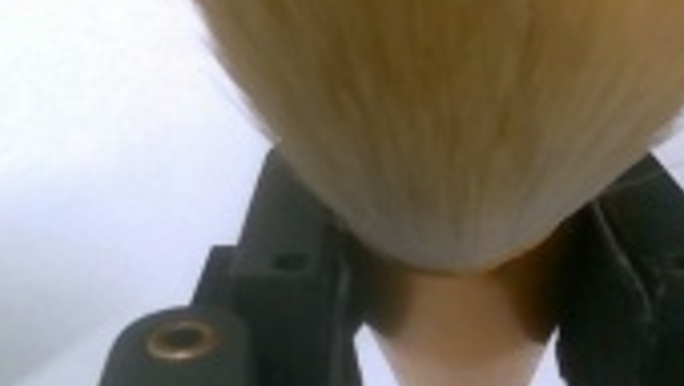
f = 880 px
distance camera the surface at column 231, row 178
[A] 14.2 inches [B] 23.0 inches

A

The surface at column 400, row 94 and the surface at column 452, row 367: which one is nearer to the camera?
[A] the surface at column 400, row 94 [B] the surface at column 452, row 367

A

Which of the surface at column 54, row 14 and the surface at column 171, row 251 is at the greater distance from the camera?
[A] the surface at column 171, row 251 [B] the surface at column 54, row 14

B

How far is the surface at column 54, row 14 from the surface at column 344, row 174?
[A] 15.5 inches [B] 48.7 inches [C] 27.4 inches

A

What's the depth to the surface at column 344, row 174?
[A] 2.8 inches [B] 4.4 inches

A

